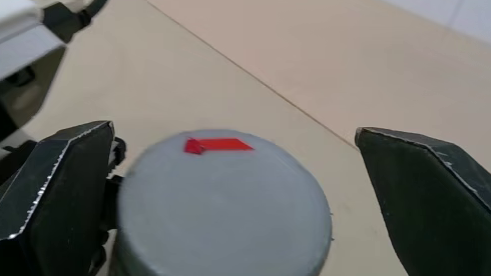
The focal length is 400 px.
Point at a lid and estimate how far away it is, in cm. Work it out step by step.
Location: (221, 213)
Endpoints: (118, 199), (332, 240)
Apparent size = sqrt((332 - 118)**2 + (240 - 199)**2) = 218 px
Actual size ~ 4.8 cm
Depth = focal length * actual size / apparent size = 400 * 4.8 / 218 = 8.8 cm
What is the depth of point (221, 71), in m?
0.401
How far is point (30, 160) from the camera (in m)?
0.071
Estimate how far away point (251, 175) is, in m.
0.094
